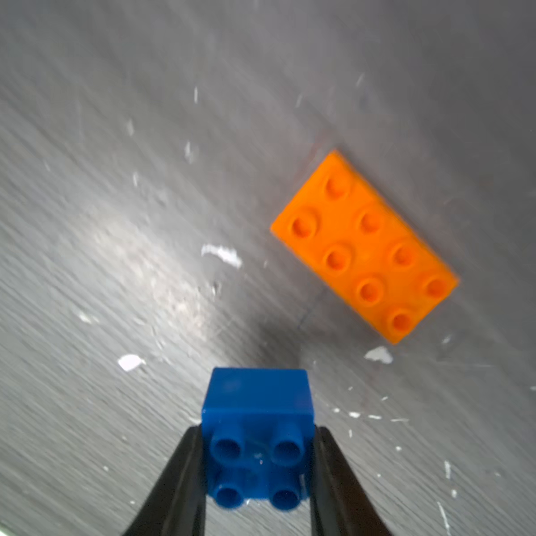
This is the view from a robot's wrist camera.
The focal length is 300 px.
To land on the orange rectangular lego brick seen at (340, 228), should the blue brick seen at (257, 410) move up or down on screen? up
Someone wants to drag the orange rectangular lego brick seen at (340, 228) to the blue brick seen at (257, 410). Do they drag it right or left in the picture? left
